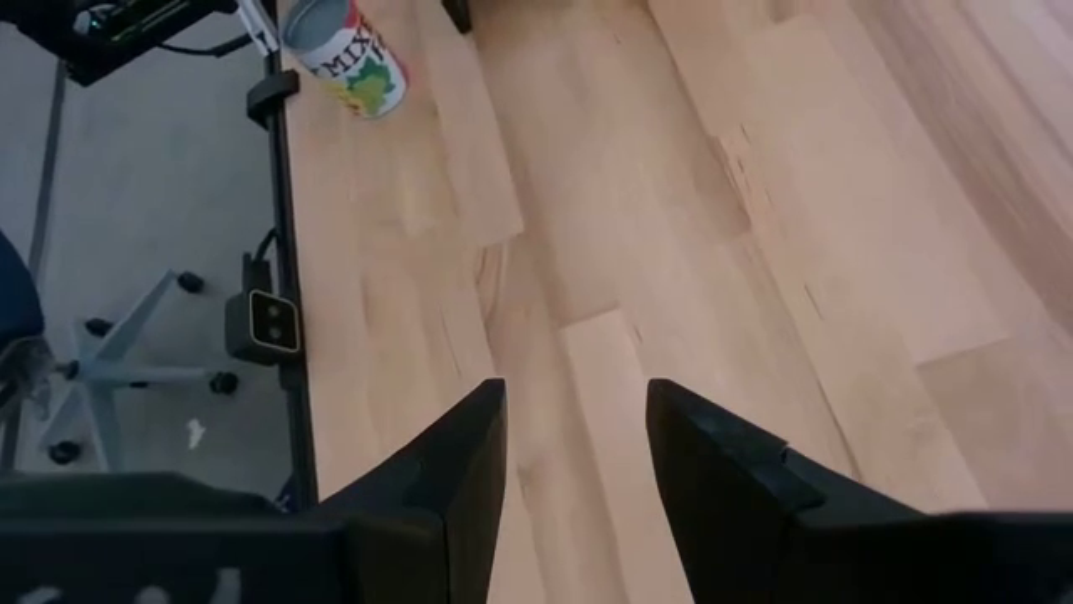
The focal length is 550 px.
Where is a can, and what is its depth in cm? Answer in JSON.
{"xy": [332, 41], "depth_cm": 40.2}
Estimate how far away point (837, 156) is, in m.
0.333
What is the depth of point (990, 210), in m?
0.298
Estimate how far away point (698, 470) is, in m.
0.081
